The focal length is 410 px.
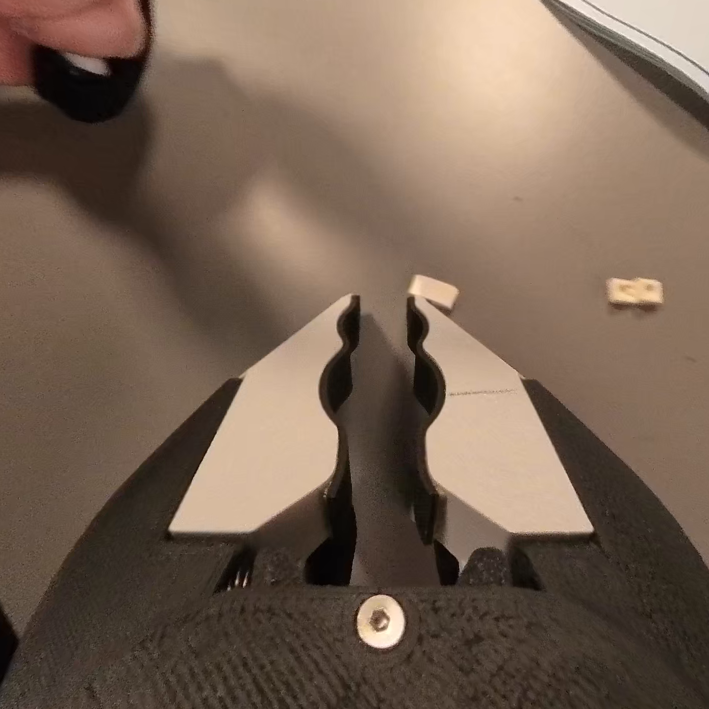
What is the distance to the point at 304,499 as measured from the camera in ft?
0.23

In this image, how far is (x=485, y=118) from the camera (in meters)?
0.17

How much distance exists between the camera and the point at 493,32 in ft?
0.56

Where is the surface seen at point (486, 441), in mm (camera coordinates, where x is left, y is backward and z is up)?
(-26, -79, -17)

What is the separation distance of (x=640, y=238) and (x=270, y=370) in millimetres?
144

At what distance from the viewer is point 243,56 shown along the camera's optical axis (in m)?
0.19

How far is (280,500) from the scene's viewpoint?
0.07 metres

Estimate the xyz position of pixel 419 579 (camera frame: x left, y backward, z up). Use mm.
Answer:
(-22, -138, -74)

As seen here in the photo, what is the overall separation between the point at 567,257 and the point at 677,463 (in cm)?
8.0

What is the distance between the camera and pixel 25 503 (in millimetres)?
166

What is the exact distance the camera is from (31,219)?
0.19m

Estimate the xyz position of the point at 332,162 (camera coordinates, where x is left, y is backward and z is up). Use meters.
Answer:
(0.008, -0.173, 0.082)

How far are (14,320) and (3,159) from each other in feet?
0.26

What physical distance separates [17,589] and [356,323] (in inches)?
6.09

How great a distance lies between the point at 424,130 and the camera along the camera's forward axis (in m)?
0.17

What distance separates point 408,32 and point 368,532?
0.21 m

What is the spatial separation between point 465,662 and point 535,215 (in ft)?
0.50

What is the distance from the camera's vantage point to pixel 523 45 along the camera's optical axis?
16.9 cm
